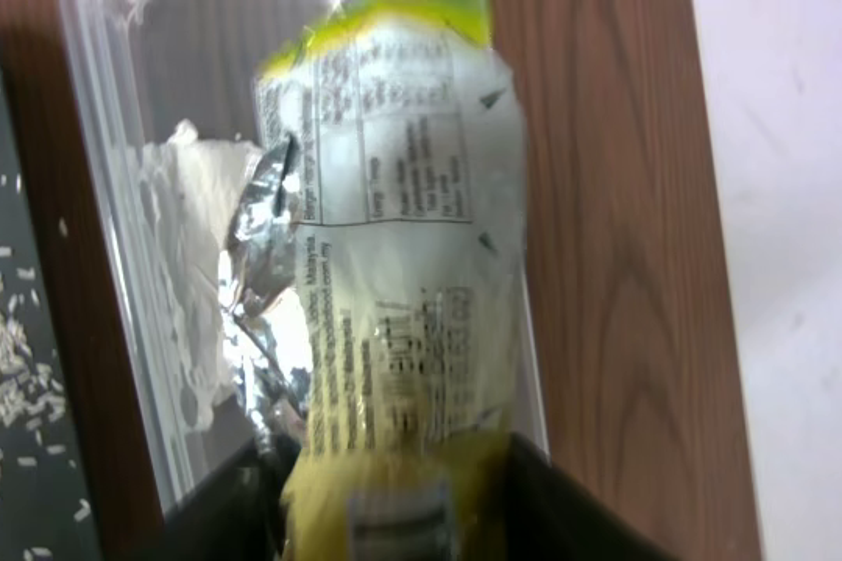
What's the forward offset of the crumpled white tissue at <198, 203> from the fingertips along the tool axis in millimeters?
The crumpled white tissue at <198, 203>: 154 millimetres.
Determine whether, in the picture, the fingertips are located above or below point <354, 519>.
The fingertips appear above point <354, 519> in the picture.
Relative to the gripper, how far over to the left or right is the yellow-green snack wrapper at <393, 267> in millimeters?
Just about 3 millimetres right.
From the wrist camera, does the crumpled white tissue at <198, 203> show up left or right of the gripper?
The answer is left.
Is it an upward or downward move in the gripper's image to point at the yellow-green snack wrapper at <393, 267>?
That's a move up.
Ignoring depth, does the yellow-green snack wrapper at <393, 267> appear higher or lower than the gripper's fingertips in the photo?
In the photo, the yellow-green snack wrapper at <393, 267> appears higher than the gripper's fingertips.
